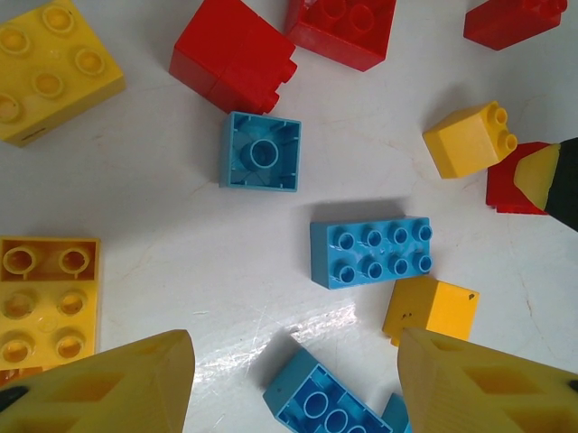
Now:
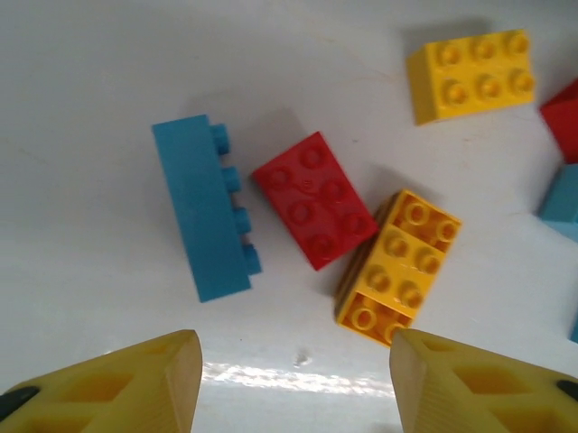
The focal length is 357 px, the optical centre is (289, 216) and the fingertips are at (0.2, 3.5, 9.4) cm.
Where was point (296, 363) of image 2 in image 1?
out of view
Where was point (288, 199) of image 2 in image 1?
out of view
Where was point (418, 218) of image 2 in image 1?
[28, 264]
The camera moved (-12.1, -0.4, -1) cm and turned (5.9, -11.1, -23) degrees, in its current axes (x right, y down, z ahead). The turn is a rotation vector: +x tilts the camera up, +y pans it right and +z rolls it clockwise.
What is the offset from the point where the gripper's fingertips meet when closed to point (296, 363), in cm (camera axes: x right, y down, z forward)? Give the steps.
In image 1: out of view, so can't triangulate
Estimated depth ≈ 16.4 cm
Right of the camera = (x - centre x) * depth / focal length = (296 - 289) * 16.4 / 357 = 0.3 cm
Down from the camera = (y - centre y) * depth / focal length = (363 - 216) * 16.4 / 357 = 6.8 cm
From the fingertips = (right, down, depth) - fingertips = (0.3, 6.8, 16.4) - (0.2, 3.5, 9.4) = (0.1, 3.3, 7.0) cm
Would the fingertips close on that exact spot? no
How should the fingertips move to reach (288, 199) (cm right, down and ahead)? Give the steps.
In image 1: out of view, so can't triangulate
Estimated depth ≈ 13.9 cm
Right of the camera = (x - centre x) * depth / focal length = (288 - 289) * 13.9 / 357 = 0.0 cm
Down from the camera = (y - centre y) * depth / focal length = (199 - 216) * 13.9 / 357 = -0.7 cm
From the fingertips = (right, down, depth) - fingertips = (0.0, -0.7, 13.9) - (0.2, 3.5, 9.4) = (-0.2, -4.2, 4.5) cm
Would the fingertips close on that exact spot? no
